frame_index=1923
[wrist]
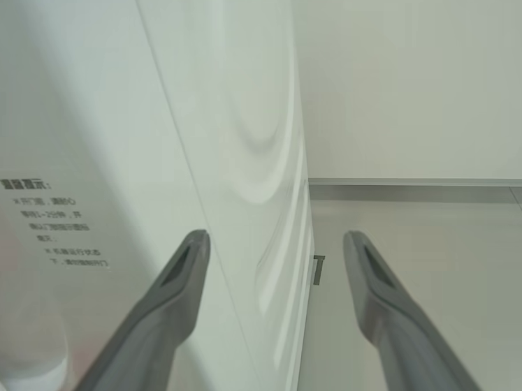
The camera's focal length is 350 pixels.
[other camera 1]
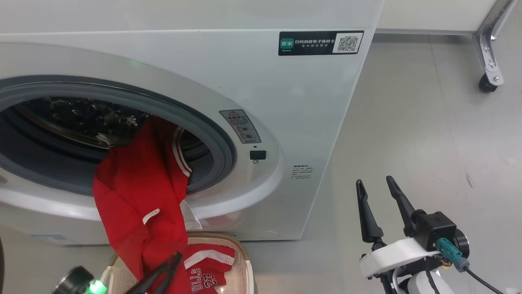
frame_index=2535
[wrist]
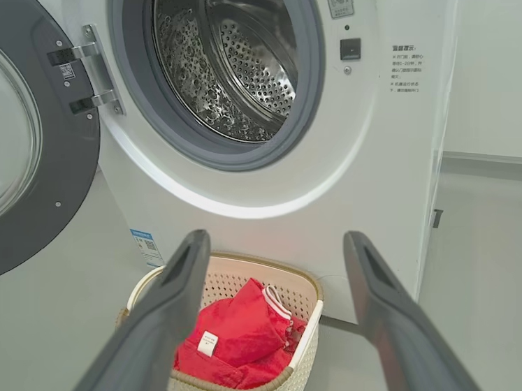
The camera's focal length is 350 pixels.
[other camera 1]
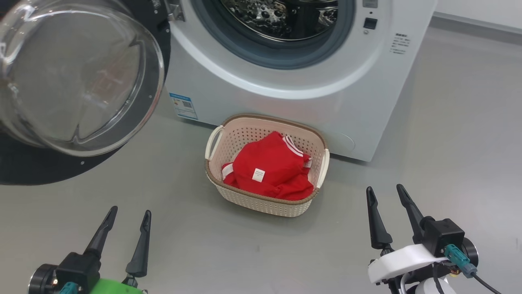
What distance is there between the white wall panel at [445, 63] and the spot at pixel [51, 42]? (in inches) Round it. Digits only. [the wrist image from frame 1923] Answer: 28
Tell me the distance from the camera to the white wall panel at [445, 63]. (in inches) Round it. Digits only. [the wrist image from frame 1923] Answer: 26
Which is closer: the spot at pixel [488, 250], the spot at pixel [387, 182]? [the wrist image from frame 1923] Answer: spot at pixel [488, 250]
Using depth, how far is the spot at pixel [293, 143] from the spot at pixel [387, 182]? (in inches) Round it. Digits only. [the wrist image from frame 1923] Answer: 16
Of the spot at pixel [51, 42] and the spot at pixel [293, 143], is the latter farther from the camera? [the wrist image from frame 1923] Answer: Yes
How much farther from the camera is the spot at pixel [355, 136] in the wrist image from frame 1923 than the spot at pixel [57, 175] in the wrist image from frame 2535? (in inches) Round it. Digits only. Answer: 9
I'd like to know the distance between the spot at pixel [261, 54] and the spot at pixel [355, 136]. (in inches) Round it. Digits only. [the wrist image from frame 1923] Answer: 19
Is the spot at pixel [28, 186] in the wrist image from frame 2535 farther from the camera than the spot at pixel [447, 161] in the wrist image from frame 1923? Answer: No
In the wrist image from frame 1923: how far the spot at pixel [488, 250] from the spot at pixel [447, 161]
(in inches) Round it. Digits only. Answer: 8
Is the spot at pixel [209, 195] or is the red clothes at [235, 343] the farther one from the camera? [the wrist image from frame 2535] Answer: spot at pixel [209, 195]
